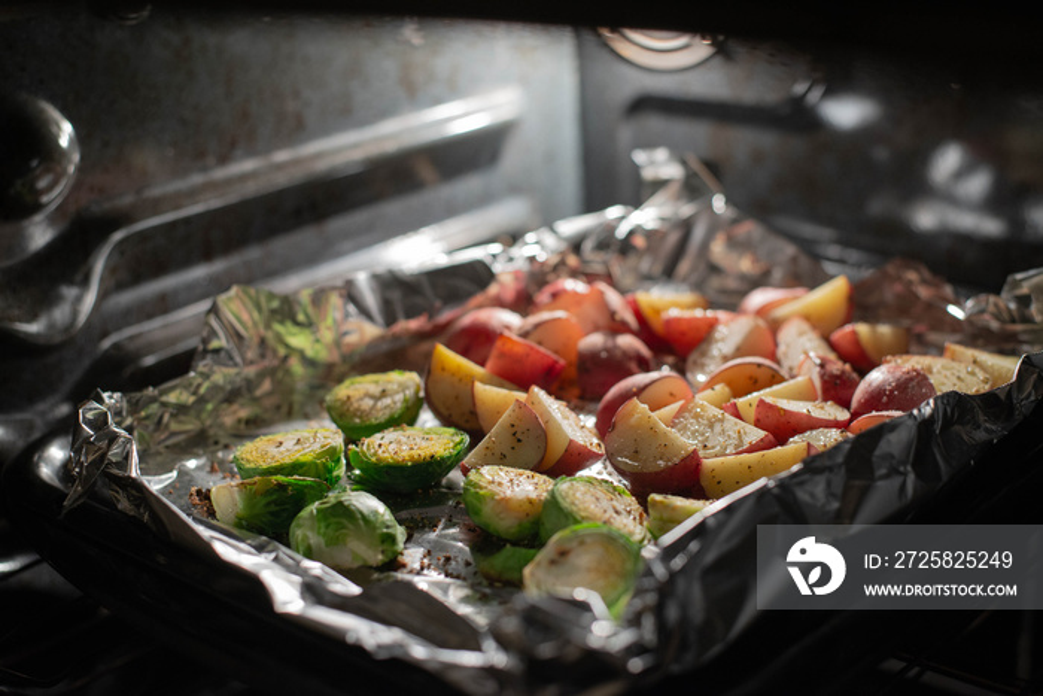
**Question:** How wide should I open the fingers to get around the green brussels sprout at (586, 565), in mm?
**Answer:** Roughly 35mm.

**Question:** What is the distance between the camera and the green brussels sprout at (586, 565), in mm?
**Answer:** Roughly 422mm.

